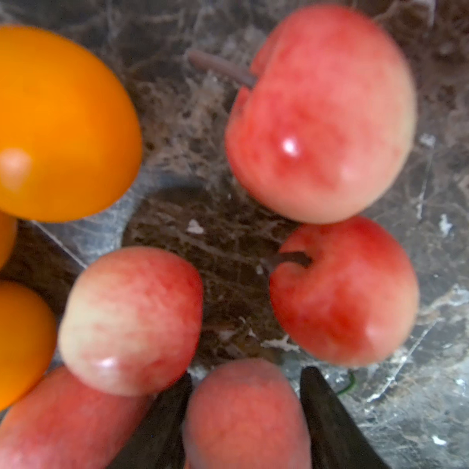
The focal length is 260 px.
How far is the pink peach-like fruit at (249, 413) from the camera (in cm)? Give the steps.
True size ~ 3.3 cm
Opposite edges: (186, 413), (303, 413)
Size in pixels = 303 - 186 = 117 px
Depth = focal length * true size / size in pixels = 260 * 3.3 / 117 = 7.3 cm
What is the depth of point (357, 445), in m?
0.062
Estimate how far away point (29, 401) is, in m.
0.070
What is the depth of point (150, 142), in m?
0.070
